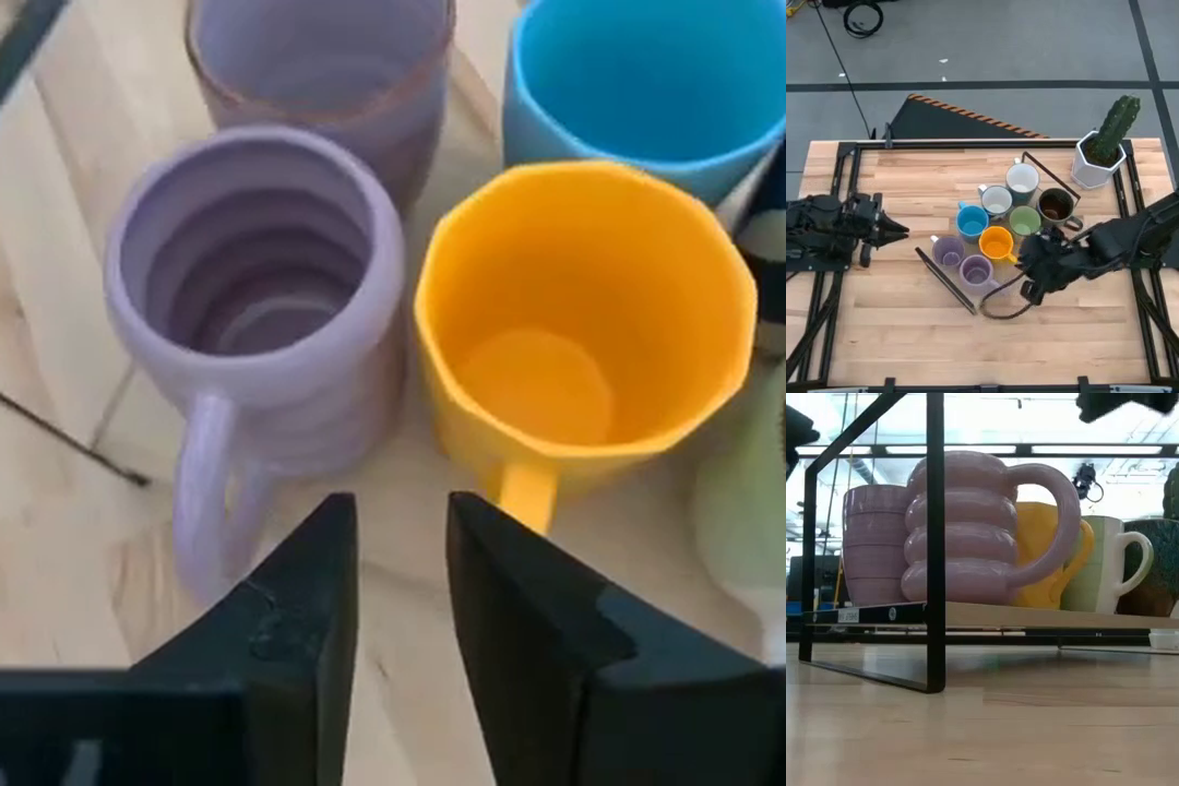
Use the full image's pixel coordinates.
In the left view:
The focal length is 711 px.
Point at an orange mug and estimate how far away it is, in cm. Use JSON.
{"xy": [586, 328], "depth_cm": 26.7}
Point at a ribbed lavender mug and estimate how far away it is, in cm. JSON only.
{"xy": [260, 295], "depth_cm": 26.3}
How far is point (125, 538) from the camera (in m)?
0.325
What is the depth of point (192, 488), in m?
0.189
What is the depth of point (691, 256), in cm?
20.8
